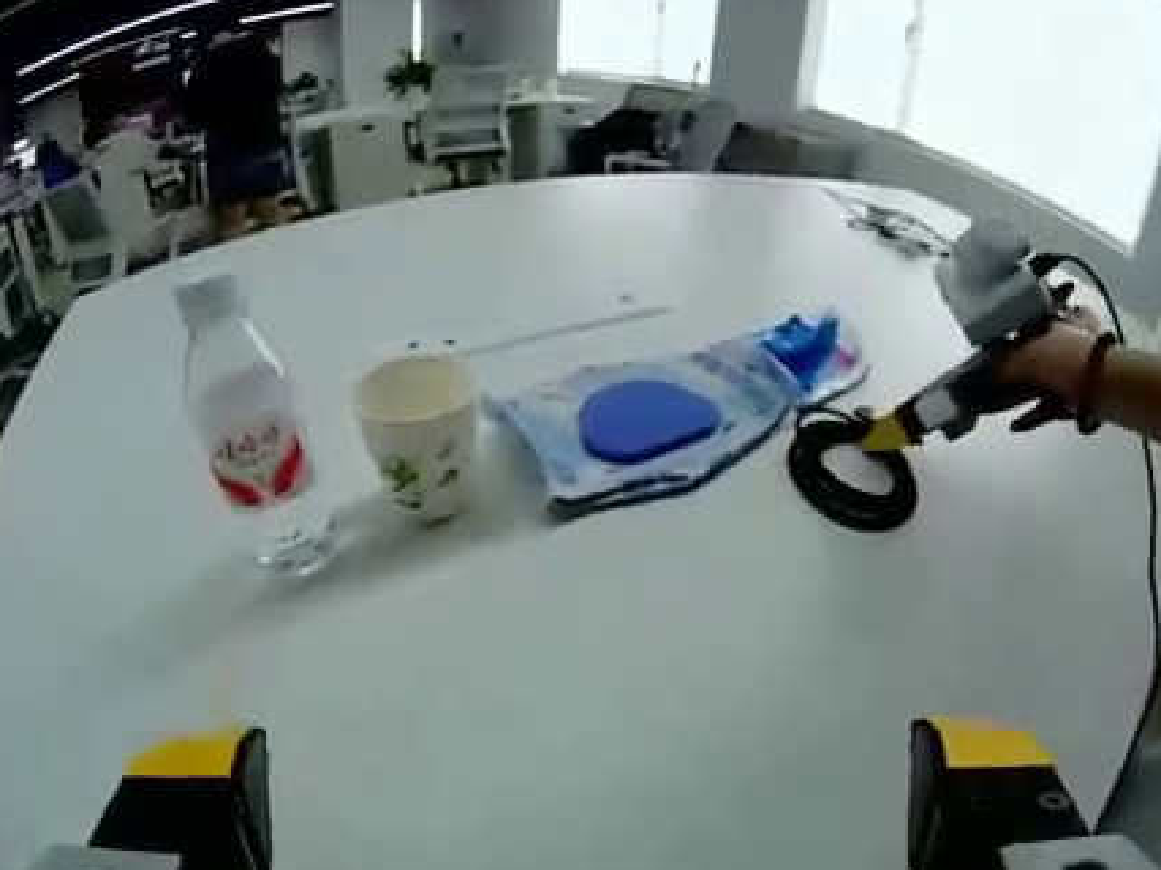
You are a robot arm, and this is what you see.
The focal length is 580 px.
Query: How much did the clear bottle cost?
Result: I can't tell from the photo.
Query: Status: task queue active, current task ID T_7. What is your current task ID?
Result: T_7
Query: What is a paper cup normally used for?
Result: It is normally used for holding drinks.
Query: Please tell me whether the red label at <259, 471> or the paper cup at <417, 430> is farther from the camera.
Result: the paper cup
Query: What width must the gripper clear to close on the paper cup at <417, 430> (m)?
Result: 0.060 m
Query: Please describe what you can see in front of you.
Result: I see a white table holding a clear bottle, a patterned cup, a blue packet and a black ring-shaped item. On the right, someone's hand is holding a device with a yellow and black tip. Behind the table is an office area with chairs, desks, bright windows and a standing person.
